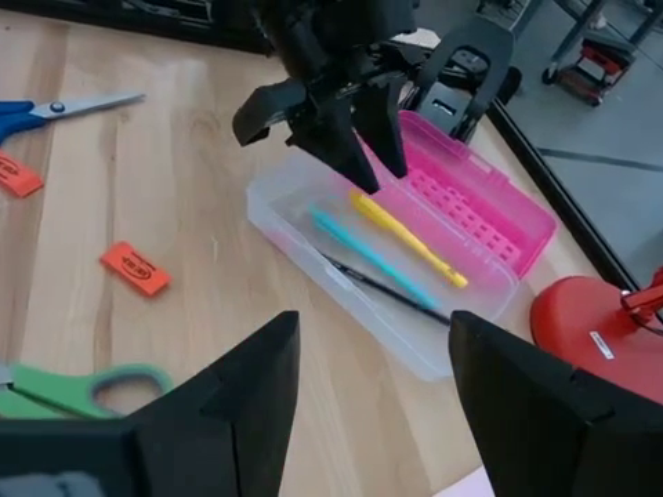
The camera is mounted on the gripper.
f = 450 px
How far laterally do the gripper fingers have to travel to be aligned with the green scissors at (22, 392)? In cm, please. Best guess: 17.8 centimeters left.
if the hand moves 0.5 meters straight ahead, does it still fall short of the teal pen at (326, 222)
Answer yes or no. no
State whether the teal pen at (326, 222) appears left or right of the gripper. For the teal pen at (326, 222), it's left.
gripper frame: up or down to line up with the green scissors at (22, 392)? Go down.
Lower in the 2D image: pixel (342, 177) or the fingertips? In the 2D image, the fingertips appear lower than pixel (342, 177).
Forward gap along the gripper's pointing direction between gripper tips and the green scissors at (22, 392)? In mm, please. Approximately 101 millimeters.
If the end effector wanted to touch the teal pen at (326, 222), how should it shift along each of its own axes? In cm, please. Move the gripper 1.5 centimeters left, 6.0 centimeters down and 28.2 centimeters forward.
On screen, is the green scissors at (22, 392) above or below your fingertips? In the image, the green scissors at (22, 392) is below the fingertips.
